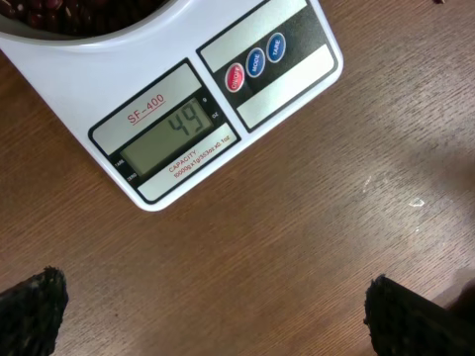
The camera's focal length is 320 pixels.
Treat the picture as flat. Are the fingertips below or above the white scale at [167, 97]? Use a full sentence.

The fingertips appear below the white scale at [167, 97] in the picture.

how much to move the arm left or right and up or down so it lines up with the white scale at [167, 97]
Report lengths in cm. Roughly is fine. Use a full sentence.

To face the white scale at [167, 97] head-on, the hand should translate 3 centimetres left and 3 centimetres up.

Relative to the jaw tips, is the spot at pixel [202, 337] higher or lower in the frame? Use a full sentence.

In the frame, the spot at pixel [202, 337] appears lower than the jaw tips.

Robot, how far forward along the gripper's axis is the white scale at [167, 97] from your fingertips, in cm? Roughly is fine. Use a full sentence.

The gripper's remaining advance to be level with the white scale at [167, 97] is 11 centimetres.

